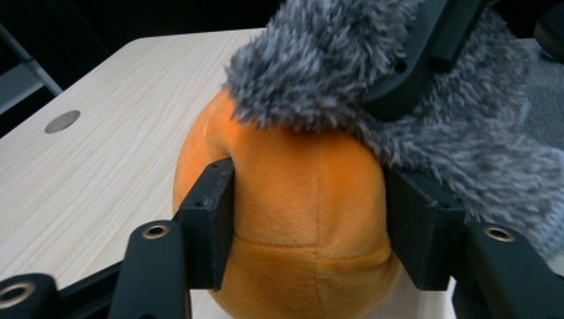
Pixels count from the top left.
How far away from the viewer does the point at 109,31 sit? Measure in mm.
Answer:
1245
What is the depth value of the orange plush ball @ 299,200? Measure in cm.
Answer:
7.5
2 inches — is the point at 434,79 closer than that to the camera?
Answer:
Nope
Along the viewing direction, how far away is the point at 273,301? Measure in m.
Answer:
0.082
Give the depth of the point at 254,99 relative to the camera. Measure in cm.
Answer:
6.7
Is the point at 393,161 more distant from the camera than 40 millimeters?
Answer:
Yep
